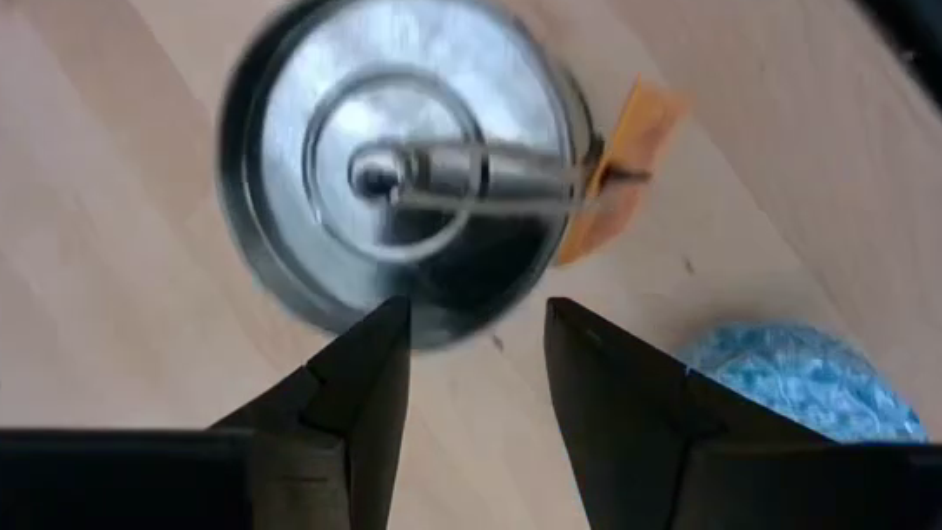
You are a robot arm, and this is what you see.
What is the forward (approach-axis) distance from the jaw tips to the blue disc located at (802,383), in cm? A rough figure will do. Just the number.

2

To center the gripper's aim on the blue disc located at (802,383), which vertical direction in the camera picture?

down

Test item: indicate whether the blue disc located at (802,383) is located left or right of the gripper.

right

